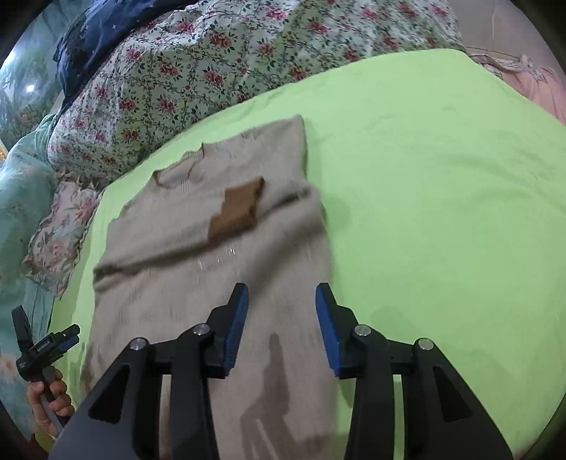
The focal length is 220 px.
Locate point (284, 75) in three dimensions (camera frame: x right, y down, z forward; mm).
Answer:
(9, -377, 417)

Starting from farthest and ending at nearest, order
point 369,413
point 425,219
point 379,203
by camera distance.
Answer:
point 379,203 → point 425,219 → point 369,413

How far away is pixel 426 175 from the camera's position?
18.4 cm

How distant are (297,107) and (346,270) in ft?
1.062

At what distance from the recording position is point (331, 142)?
0.886 ft

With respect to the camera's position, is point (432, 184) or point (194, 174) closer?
point (432, 184)

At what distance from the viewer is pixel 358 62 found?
373 mm

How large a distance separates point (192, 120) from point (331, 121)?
0.384 meters

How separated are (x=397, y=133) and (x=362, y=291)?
20.3 cm

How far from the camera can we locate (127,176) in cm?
53.4

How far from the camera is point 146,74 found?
345mm

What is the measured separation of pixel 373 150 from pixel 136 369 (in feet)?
0.919

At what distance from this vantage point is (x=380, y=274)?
0.529 ft

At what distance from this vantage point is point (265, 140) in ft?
1.018

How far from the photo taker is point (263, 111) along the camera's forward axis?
0.401 metres

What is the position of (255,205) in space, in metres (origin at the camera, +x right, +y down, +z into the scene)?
(-0.029, -0.034, 0.244)

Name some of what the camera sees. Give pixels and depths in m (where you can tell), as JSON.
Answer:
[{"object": "brown cuff", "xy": [237, 212], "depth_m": 0.249}, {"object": "green bed sheet", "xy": [442, 195], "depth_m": 0.166}, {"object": "beige knitted sweater", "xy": [212, 265], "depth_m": 0.231}, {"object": "pink cloth", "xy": [530, 84]}, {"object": "floral quilt", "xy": [212, 71], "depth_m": 0.387}, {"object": "navy cloth", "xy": [106, 31]}]

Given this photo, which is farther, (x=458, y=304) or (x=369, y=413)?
(x=458, y=304)
